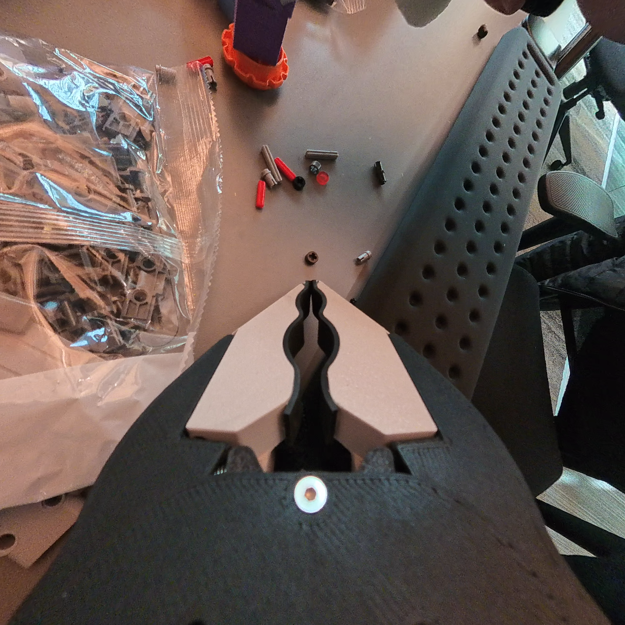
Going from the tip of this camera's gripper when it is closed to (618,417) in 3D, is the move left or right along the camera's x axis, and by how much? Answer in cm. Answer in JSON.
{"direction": "right", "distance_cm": 63.1}

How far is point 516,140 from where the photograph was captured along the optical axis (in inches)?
9.17

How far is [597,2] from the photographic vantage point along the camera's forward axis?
12.6 centimetres

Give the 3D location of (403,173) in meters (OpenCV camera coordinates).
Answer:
(0.072, -0.109, 0.205)

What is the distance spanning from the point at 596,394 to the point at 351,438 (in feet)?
2.692

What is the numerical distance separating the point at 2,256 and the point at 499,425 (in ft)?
2.264

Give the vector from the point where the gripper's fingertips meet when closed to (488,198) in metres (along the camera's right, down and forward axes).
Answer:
(0.135, -0.072, 0.050)

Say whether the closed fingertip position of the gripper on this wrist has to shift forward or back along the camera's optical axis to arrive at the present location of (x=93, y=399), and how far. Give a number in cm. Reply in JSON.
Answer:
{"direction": "back", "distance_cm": 6.5}

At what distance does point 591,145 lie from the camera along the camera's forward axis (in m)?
2.033

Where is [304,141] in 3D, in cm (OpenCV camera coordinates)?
(-0.5, -11.4, 17.5)

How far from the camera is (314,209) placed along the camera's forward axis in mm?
169

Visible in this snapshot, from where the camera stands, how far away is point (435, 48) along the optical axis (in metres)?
0.247

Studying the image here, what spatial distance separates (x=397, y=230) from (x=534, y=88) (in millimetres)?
251

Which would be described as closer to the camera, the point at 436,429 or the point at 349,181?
the point at 436,429

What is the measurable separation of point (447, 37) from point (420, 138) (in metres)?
0.138

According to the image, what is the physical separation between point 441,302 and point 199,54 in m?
0.208

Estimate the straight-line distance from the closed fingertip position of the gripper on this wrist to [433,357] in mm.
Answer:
85

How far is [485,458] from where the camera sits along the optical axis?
0.192ft

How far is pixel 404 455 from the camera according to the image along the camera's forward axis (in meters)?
0.059

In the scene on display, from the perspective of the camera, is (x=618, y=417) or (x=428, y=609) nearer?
(x=428, y=609)

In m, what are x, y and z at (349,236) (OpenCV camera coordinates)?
(0.025, -0.051, 0.176)

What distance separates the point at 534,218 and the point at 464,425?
2129 mm

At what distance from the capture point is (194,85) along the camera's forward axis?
14.8cm

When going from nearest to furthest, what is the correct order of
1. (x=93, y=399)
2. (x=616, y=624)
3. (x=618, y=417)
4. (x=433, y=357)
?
1. (x=93, y=399)
2. (x=433, y=357)
3. (x=616, y=624)
4. (x=618, y=417)

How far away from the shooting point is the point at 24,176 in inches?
3.74

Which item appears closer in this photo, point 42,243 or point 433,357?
point 42,243

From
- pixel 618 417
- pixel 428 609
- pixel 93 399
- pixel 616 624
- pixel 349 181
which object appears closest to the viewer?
pixel 428 609
